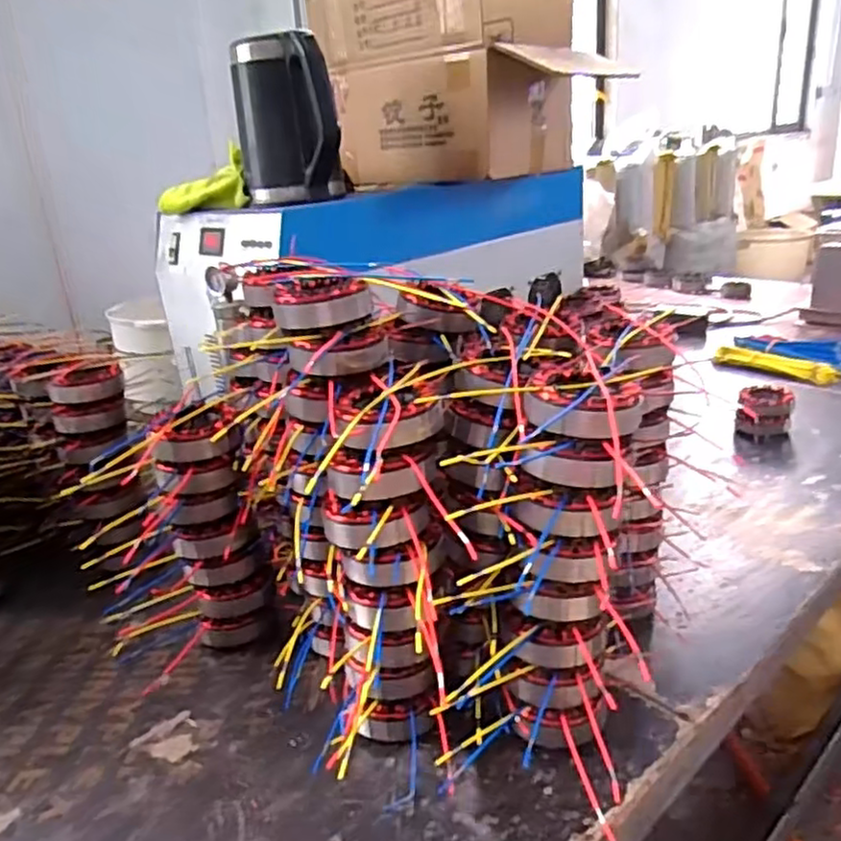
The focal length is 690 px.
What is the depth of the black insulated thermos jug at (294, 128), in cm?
99.3
